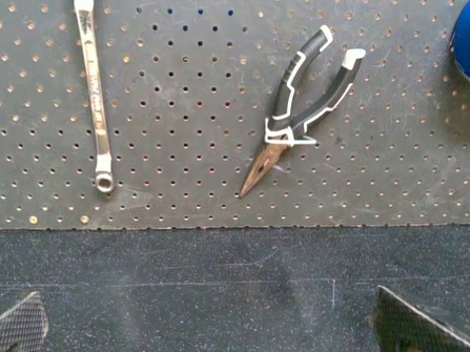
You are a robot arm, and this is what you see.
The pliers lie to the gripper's right.
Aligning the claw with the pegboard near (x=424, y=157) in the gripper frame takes 8.3 in right and 2.2 in down.
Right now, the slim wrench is 9.8 in from the gripper tips.
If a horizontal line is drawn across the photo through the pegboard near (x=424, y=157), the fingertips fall below it.
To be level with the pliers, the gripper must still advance 9.3 in.
